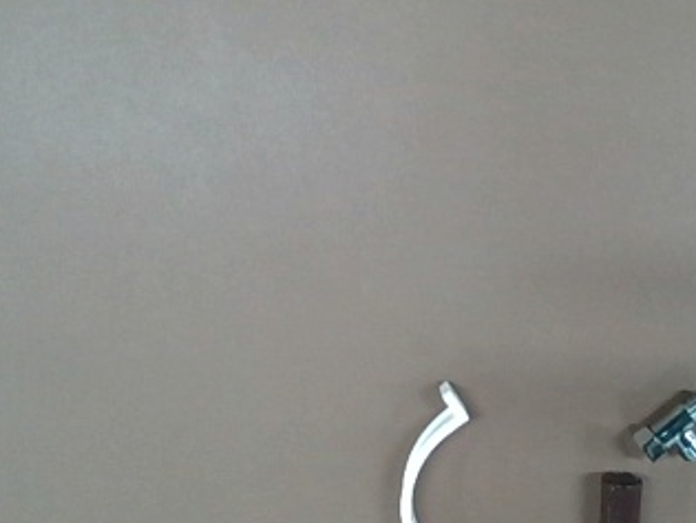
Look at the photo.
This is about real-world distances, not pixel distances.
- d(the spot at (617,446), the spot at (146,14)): 17.8 inches.
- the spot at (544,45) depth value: 23.0 inches.
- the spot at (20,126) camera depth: 24.7 inches.
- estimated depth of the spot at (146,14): 24.0 inches.
